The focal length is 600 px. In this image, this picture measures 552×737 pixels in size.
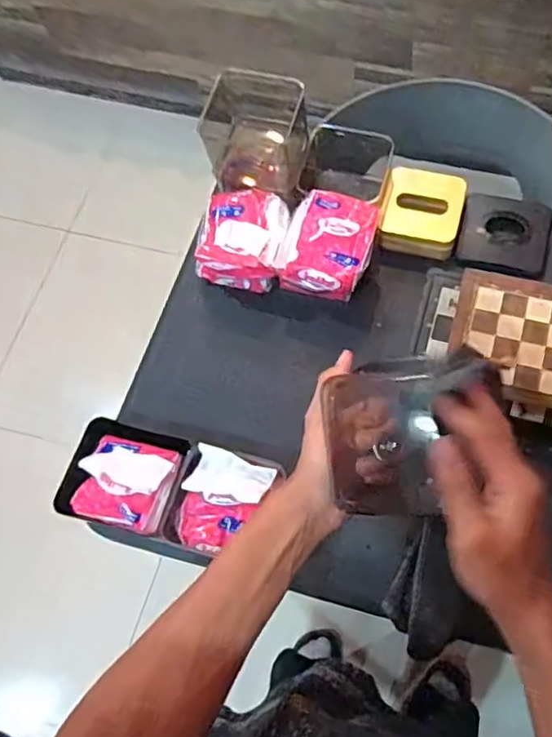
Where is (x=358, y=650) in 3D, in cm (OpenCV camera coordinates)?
(19.1, 63.4, 129.4)

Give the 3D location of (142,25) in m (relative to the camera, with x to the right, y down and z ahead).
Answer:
(-0.348, -0.944, 1.817)

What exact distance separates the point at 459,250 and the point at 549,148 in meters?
0.270

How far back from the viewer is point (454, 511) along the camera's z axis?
1.137 ft

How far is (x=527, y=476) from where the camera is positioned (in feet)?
1.141

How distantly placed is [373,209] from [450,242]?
0.426 feet

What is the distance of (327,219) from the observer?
30.07 inches

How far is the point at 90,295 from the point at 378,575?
4.599 feet

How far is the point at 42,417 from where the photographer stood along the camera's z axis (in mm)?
1753

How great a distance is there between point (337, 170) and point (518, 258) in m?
0.386

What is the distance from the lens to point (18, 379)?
1748 mm

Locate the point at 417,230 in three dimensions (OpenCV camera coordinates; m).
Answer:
(0.201, -0.186, 0.819)

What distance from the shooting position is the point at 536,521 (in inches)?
13.51

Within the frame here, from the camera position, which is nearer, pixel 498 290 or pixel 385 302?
pixel 498 290

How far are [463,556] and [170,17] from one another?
1.819 m

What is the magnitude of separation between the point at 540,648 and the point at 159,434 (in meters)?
0.573

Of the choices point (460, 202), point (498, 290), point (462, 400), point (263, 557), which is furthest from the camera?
point (460, 202)

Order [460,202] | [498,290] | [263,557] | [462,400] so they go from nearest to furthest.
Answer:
[462,400]
[263,557]
[498,290]
[460,202]

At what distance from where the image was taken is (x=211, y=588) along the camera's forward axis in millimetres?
439

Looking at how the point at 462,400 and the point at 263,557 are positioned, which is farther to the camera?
the point at 263,557

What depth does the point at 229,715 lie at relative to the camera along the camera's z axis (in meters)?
0.605

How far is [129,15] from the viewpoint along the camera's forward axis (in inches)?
71.01
